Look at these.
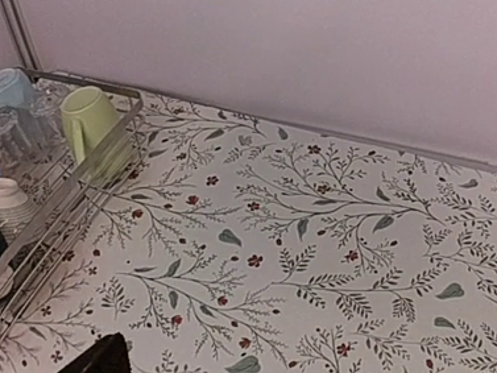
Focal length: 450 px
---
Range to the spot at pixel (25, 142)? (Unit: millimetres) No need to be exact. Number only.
585
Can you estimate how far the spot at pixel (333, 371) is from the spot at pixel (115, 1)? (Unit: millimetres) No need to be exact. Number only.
615
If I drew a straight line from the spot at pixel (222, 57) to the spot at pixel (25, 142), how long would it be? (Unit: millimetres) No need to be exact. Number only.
315
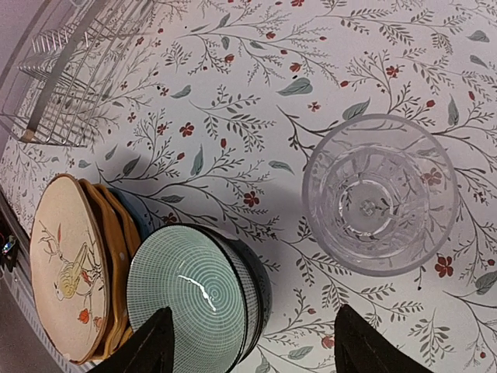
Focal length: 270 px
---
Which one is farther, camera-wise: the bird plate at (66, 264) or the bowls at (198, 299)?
bird plate
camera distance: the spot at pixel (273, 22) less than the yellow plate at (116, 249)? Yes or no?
no
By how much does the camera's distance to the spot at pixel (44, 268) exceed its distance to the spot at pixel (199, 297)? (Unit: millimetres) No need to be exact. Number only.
59
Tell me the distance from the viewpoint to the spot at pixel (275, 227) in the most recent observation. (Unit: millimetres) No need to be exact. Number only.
223
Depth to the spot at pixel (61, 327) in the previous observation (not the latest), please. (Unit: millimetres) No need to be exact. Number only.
465
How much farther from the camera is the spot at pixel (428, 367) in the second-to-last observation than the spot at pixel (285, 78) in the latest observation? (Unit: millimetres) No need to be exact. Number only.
140
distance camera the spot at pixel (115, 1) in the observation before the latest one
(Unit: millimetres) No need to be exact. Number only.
666
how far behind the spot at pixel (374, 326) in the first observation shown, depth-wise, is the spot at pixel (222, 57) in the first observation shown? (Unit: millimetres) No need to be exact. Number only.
224
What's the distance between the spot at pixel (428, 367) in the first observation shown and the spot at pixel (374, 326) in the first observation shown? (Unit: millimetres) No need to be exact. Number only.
68
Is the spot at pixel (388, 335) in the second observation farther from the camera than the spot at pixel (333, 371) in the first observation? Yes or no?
no
